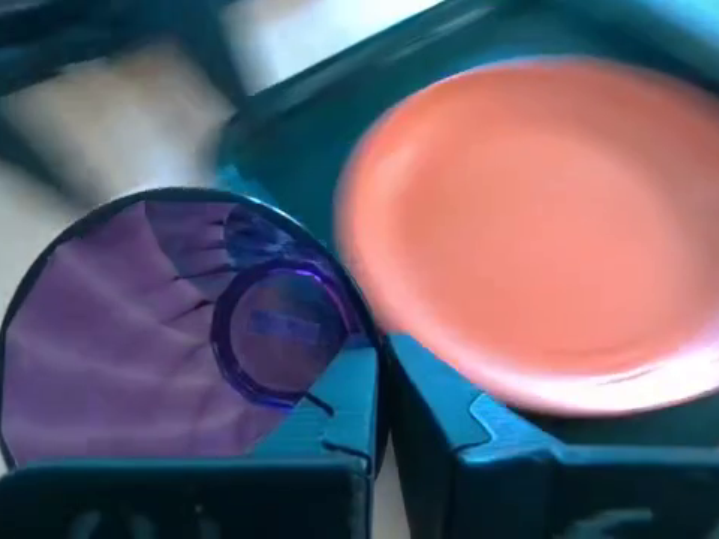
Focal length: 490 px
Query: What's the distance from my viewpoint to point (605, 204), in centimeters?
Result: 32.4 centimeters
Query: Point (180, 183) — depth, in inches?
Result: 14.5 inches
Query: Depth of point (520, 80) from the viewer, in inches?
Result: 13.9 inches
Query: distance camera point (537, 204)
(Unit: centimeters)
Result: 32.7 centimeters
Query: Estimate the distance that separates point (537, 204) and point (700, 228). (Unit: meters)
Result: 0.095 meters
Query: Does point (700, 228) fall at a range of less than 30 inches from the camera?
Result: Yes
